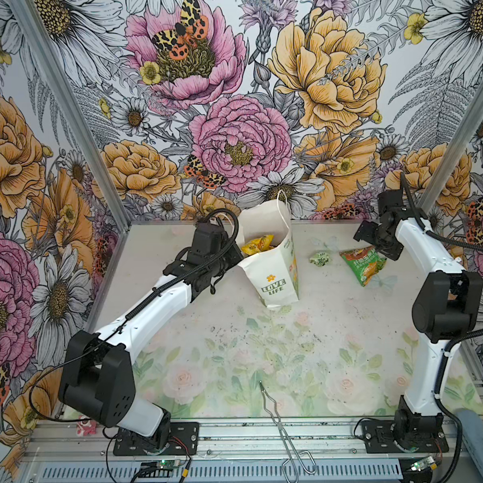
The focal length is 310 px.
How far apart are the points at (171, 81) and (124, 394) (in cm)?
80.9
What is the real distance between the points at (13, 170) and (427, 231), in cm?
93.7
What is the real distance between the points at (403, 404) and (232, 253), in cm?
52.5
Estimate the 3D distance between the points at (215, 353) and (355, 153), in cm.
79.1
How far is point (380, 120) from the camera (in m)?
0.954
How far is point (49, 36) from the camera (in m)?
0.778
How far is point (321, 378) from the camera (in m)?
0.852
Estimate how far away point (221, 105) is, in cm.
92.0
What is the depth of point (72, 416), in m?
0.790
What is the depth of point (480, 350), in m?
0.936
